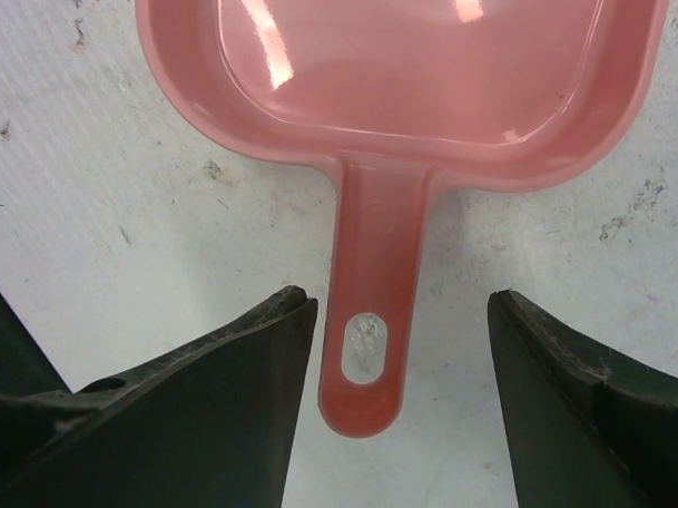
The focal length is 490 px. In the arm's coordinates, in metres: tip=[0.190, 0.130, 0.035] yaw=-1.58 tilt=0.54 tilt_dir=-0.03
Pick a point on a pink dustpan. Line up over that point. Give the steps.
Pink dustpan: at (426, 84)
Going straight down, the gripper lands at: (398, 296)
Offset right in the picture ≈ 0.009 m
Offset up in the picture ≈ 0.062 m
Picture right, in the arm's axes = (cos(yaw), sin(yaw)) = (cos(-1.58), sin(-1.58)) = (-0.009, -1.000)
Picture up, in the arm's axes = (-sin(yaw), cos(yaw)) = (1.000, -0.009)
Move = offset right × picture right + offset up × picture up = 0.009 × (-0.009, -1.000) + 0.062 × (1.000, -0.009) = (0.062, -0.010) m
Target = tip + move = (0.190, 0.130) + (0.062, -0.010) = (0.252, 0.120) m
Distance to move = √(0.062² + (-0.010)²) = 0.063 m
Lined up before moving (within 0.02 m)? 0.063 ≥ 0.02, so no
